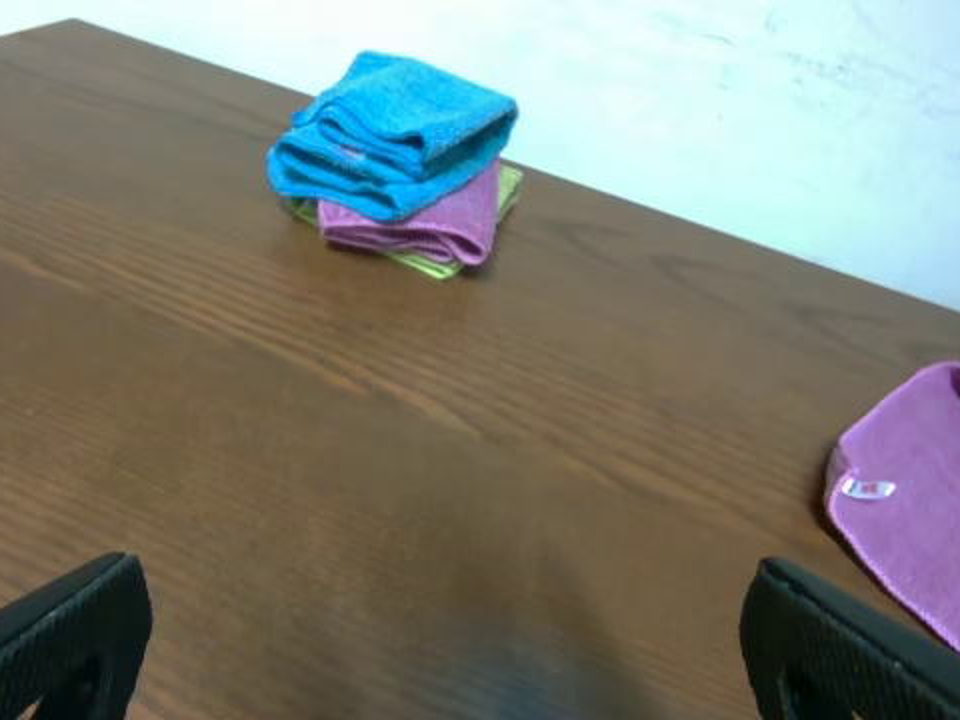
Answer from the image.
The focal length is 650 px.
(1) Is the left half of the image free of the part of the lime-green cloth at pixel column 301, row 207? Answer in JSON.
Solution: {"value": "no"}
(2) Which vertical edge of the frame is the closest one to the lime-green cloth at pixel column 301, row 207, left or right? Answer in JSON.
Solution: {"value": "left"}
